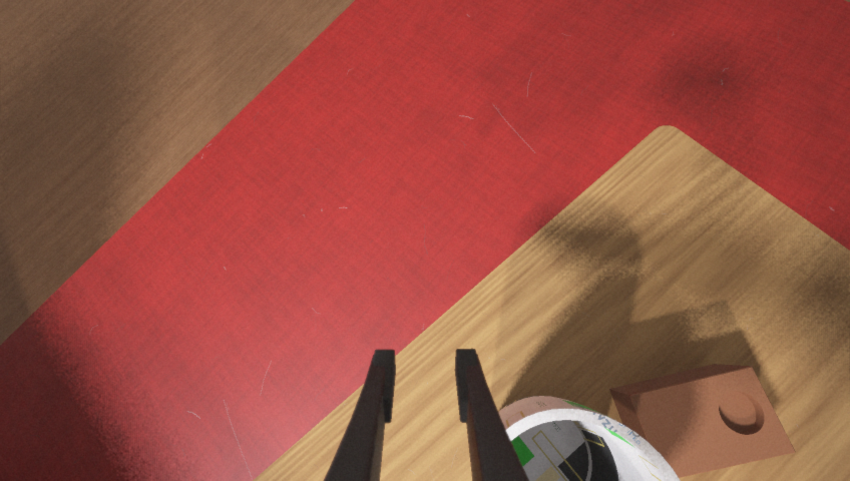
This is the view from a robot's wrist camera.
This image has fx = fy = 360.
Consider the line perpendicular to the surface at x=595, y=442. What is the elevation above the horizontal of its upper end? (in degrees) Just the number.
7
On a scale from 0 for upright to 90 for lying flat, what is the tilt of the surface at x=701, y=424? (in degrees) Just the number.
90
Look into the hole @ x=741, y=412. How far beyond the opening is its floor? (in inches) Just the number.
0.3
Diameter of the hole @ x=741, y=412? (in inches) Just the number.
1.0
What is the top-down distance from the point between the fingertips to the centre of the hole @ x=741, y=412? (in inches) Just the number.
7.1
